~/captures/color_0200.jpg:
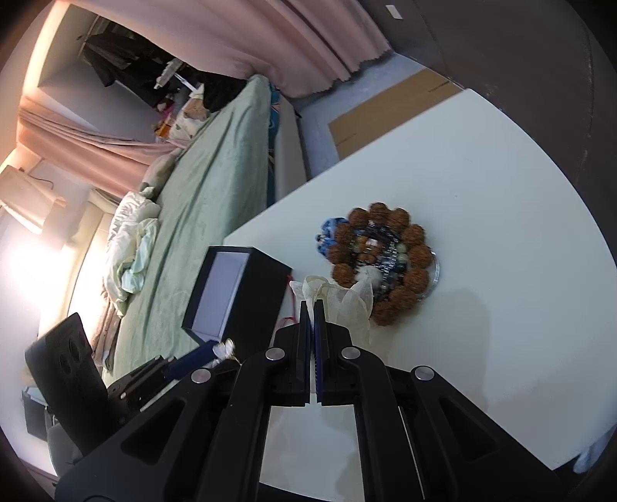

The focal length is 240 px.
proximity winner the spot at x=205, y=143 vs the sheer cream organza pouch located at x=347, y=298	the sheer cream organza pouch located at x=347, y=298
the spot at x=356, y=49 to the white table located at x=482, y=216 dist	1563 millimeters
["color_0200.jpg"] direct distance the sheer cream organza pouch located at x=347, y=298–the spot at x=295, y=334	54 millimeters
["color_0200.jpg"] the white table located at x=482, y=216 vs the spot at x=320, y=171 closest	the white table located at x=482, y=216
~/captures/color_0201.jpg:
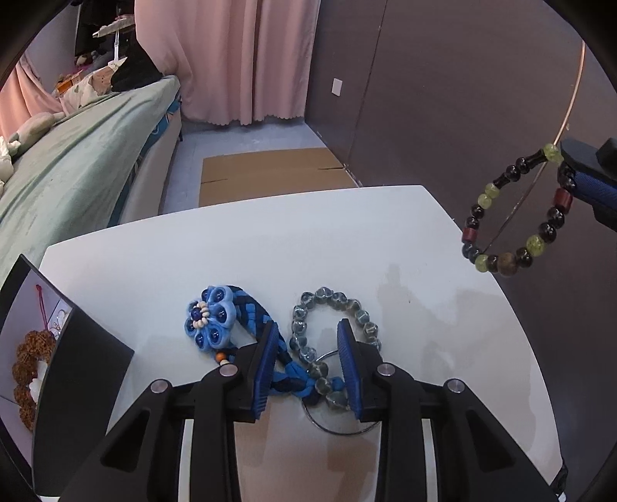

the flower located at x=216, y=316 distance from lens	115 millimeters
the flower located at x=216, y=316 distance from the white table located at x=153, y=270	74 millimeters
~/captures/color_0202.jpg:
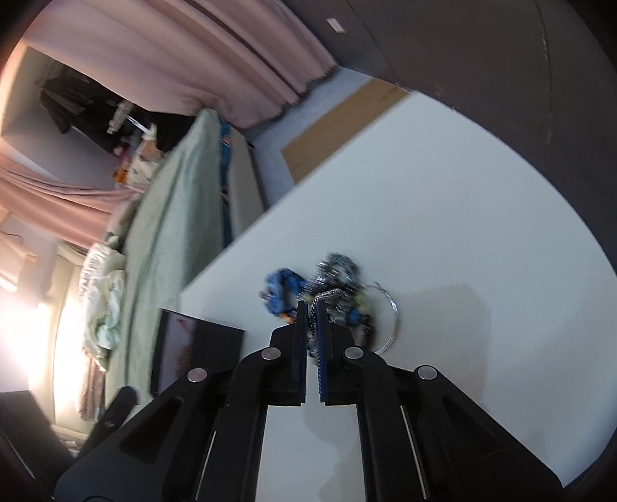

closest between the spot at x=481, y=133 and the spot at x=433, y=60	the spot at x=481, y=133
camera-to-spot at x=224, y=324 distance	255 millimeters
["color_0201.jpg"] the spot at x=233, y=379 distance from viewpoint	70 millimeters
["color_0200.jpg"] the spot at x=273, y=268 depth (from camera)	247 millimeters
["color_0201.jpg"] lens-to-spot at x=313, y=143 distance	1259 millimeters
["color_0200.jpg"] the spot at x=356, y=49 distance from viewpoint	1103 millimeters
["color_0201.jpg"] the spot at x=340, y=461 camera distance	89 millimeters
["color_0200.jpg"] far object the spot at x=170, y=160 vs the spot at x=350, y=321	the spot at x=170, y=160
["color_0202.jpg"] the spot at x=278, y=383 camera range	69 millimeters
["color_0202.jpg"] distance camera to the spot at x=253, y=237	283 millimeters
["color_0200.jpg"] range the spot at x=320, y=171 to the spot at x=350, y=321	1036 millimeters
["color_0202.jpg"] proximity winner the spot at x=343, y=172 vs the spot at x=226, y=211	the spot at x=343, y=172
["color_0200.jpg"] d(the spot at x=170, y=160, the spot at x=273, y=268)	1756 millimeters
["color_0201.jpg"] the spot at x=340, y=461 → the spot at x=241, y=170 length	1112 millimeters
